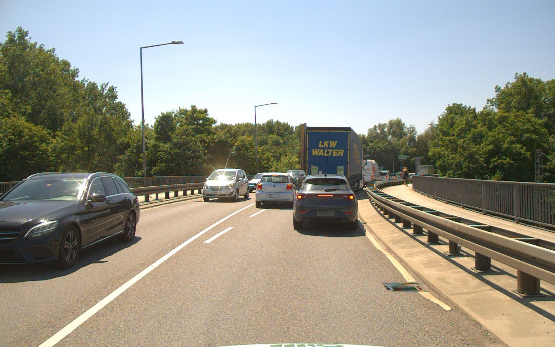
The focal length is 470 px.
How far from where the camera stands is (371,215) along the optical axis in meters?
15.7

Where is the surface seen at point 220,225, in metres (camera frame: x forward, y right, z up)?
(13.69, -1.79, -1.52)

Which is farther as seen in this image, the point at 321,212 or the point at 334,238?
the point at 321,212

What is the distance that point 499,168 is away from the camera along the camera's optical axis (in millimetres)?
59347

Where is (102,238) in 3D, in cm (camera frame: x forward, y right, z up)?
(871, -335, -121)

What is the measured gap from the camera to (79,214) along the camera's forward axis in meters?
7.65

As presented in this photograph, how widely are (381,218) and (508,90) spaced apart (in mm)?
74157

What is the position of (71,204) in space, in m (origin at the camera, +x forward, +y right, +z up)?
(8.05, -3.63, -0.55)

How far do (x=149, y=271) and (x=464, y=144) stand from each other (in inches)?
2512

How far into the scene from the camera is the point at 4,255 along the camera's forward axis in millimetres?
6976

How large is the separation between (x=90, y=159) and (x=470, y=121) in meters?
52.0

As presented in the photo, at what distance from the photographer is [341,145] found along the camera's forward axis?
27142 millimetres

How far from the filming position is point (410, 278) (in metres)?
6.83

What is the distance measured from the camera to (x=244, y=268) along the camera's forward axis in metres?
7.56

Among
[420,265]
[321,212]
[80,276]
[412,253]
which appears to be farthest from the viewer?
[321,212]

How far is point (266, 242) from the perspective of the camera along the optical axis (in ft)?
34.1

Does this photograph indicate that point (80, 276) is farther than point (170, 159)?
No

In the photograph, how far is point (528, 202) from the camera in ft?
36.4

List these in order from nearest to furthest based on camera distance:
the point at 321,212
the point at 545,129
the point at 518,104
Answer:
the point at 321,212, the point at 545,129, the point at 518,104

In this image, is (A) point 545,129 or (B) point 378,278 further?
(A) point 545,129

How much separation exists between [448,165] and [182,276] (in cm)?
5824

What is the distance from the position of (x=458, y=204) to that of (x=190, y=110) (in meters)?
41.5

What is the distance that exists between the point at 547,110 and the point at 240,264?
271 ft
